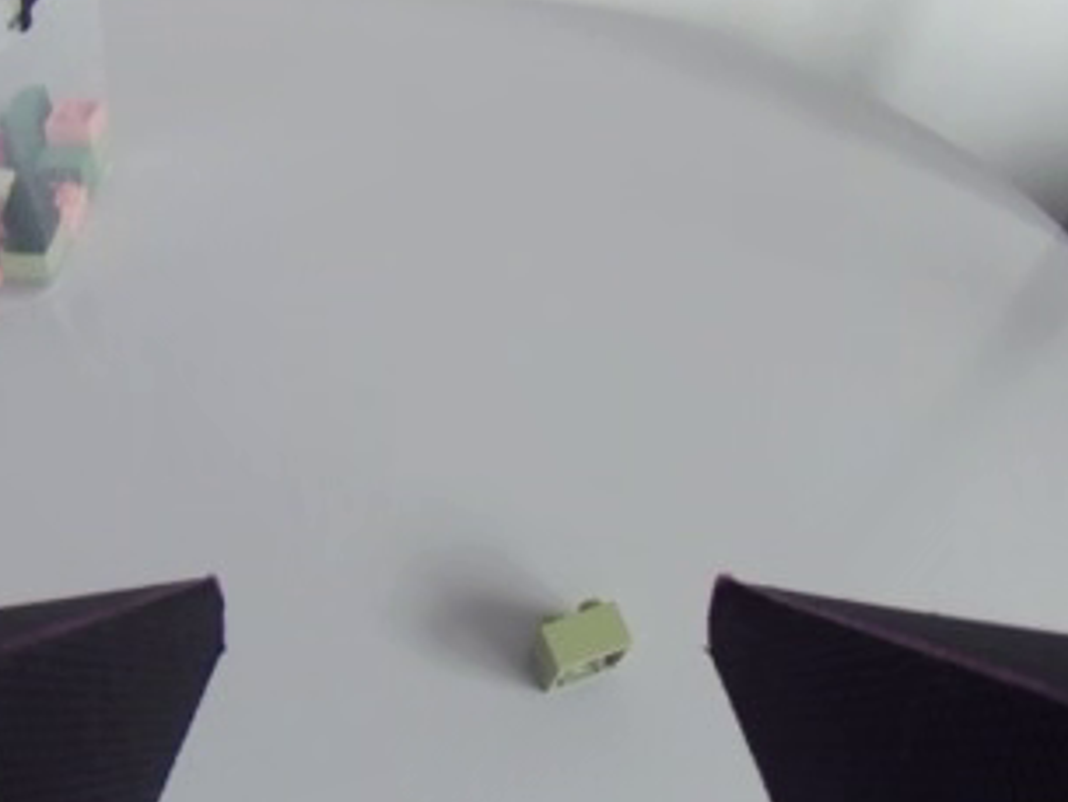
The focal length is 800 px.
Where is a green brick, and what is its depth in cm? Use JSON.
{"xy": [583, 639], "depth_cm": 28.2}
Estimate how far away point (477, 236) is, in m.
0.447
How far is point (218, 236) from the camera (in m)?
0.433
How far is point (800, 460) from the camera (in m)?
0.372
